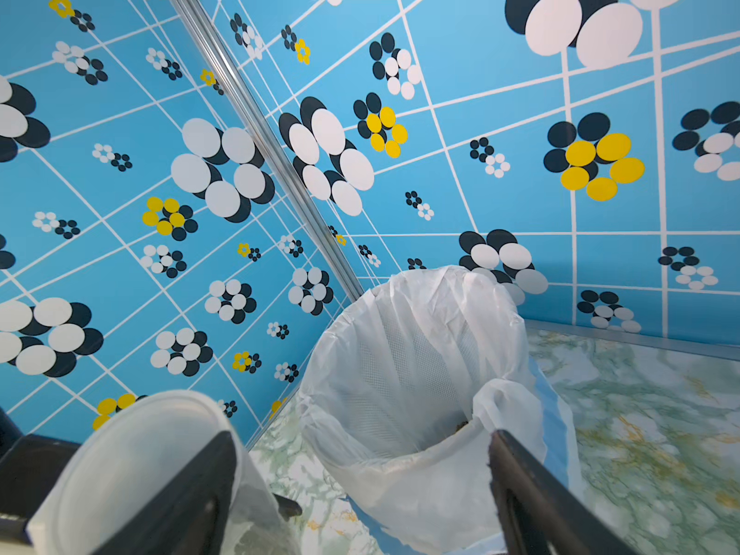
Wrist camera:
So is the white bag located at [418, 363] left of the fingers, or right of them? right
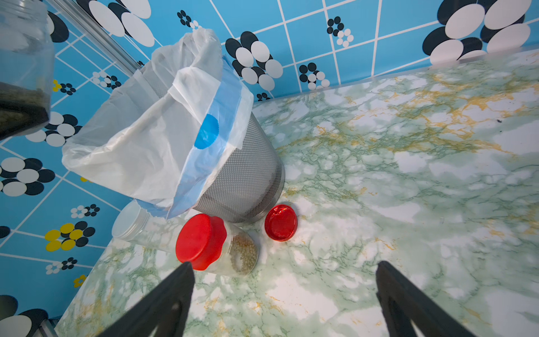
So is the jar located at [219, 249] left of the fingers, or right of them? left
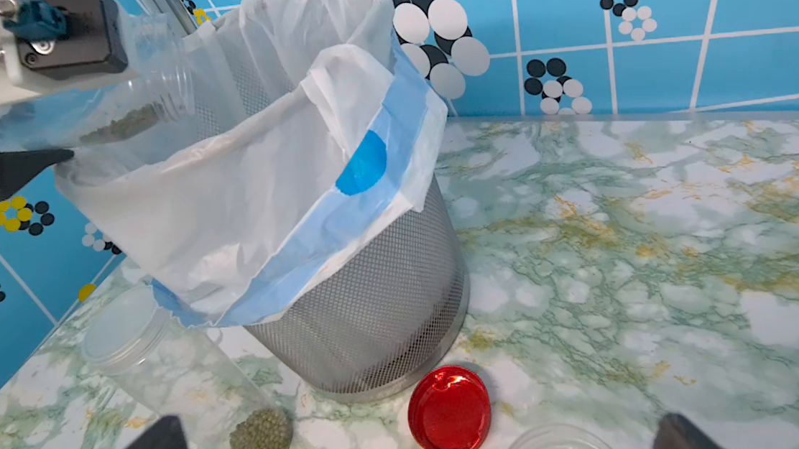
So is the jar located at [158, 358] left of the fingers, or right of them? left
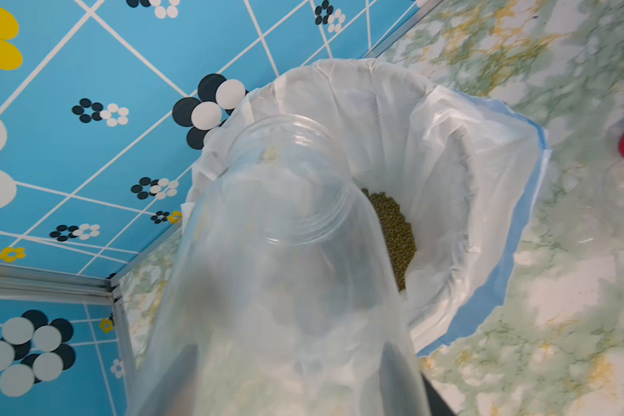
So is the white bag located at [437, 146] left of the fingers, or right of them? right
